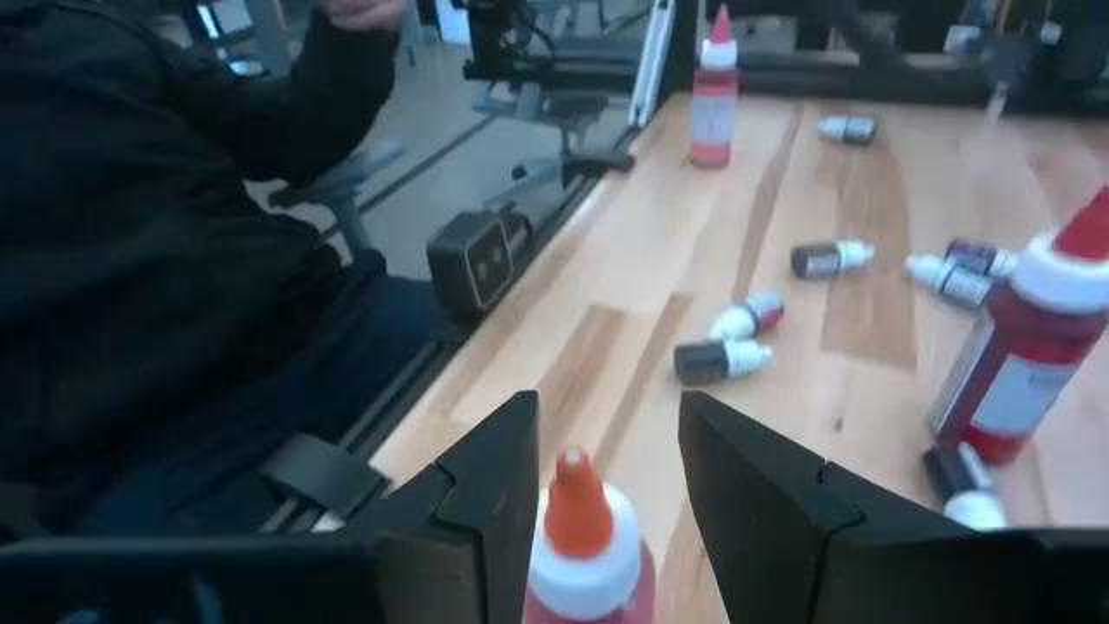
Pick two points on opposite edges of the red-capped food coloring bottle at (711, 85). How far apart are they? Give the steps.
Physical size ≈ 3.4 cm
Edge pixels: (694, 84), (737, 88)
Apparent size = √((737 - 694)² + (88 - 84)²) = 43 px
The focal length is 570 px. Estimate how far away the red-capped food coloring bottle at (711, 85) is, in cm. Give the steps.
Depth = focal length × physical size / apparent size = 570 × 3.4 / 43 = 45.1 cm
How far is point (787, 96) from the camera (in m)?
0.603
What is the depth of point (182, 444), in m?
0.507
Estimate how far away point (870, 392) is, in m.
0.273
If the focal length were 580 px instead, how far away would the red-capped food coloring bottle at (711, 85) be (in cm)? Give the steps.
Depth = focal length × physical size / apparent size = 580 × 3.4 / 43 = 45.9 cm
